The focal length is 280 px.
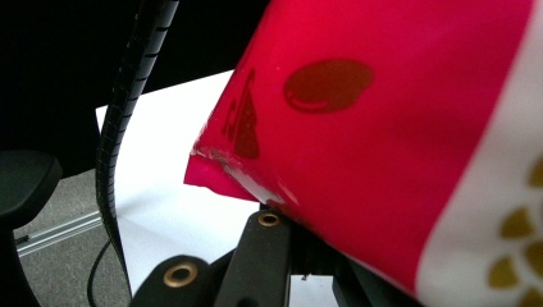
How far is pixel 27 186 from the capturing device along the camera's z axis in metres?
0.23

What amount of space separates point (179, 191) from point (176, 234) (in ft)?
0.14

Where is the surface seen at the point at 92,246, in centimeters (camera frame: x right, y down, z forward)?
(-64.2, 33.3, 99.7)

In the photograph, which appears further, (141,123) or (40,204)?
(141,123)

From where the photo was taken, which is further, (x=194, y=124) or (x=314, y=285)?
(x=194, y=124)

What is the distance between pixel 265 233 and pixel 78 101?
1.06 m

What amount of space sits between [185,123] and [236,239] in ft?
0.55

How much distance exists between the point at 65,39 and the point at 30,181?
75.6 cm

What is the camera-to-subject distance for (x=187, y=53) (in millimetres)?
936

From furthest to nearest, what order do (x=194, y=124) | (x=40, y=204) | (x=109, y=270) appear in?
1. (x=109, y=270)
2. (x=194, y=124)
3. (x=40, y=204)

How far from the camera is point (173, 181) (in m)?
0.25

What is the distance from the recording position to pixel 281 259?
63 mm

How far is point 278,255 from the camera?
0.212 ft

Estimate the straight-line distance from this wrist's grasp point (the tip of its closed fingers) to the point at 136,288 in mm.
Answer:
136

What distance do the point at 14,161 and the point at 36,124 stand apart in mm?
852

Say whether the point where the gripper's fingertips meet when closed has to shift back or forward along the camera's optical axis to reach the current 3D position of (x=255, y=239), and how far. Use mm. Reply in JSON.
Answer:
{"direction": "back", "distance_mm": 42}

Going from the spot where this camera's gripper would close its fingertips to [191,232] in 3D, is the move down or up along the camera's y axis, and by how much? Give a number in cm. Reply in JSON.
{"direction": "down", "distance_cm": 4.9}

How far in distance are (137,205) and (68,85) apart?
86.2cm

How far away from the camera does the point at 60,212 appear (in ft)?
3.71

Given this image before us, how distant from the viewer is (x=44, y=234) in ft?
3.45

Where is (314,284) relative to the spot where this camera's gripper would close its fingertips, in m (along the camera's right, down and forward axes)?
(0.018, 0.071, 0.056)

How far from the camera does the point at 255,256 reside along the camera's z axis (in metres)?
0.06

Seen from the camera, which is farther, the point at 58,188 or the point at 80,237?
the point at 58,188

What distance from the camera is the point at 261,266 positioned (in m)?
0.06

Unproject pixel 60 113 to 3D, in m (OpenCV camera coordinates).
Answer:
(-0.690, -0.135, 0.907)

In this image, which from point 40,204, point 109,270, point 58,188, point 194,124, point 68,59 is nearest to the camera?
point 40,204

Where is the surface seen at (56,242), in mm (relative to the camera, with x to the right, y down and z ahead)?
(-791, 327, 1021)
